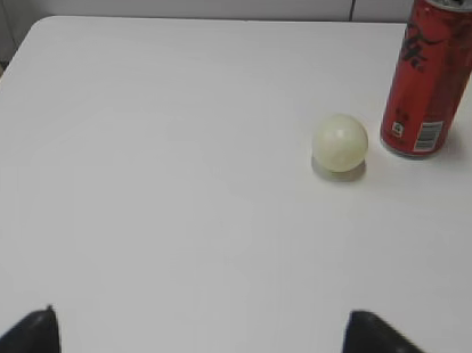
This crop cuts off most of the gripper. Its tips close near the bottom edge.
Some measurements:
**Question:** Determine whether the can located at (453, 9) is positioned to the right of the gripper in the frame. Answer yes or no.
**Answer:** yes

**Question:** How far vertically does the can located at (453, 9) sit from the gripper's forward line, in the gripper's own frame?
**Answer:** 57 millimeters up

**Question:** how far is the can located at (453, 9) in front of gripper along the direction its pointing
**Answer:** 320 millimeters

